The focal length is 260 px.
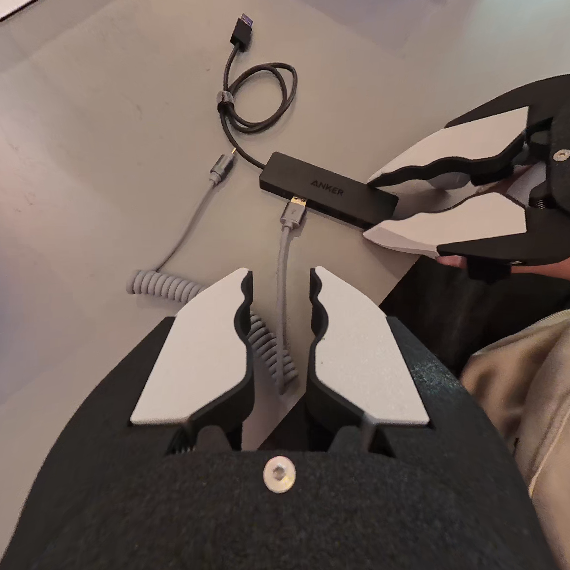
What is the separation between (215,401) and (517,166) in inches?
8.55

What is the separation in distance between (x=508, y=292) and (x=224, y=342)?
1.317 feet

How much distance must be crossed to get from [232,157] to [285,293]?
12.5cm

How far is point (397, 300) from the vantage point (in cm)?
35.4

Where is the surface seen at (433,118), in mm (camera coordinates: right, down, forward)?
(133, -149, 240)

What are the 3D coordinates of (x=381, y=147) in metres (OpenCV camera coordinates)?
(0.083, -0.119, 0.232)

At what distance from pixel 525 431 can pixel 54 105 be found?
0.524 metres

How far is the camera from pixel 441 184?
8.24 inches

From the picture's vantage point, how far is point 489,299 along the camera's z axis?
0.341 meters

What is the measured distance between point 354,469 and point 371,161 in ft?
0.773

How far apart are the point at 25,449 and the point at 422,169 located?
31.5cm

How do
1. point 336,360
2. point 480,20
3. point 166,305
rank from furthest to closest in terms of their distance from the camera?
point 480,20, point 166,305, point 336,360

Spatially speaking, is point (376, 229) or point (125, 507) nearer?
point (125, 507)

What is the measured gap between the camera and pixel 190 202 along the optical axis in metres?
0.220

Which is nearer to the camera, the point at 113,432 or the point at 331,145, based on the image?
the point at 113,432

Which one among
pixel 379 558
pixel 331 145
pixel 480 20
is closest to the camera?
pixel 379 558

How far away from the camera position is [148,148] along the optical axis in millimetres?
236

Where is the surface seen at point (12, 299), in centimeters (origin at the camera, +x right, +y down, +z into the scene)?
(-20.3, 1.1, 19.7)

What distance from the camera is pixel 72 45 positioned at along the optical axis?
0.276 m

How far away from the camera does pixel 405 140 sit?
234 millimetres

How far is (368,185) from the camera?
20.9 centimetres

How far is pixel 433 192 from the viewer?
8.59 inches
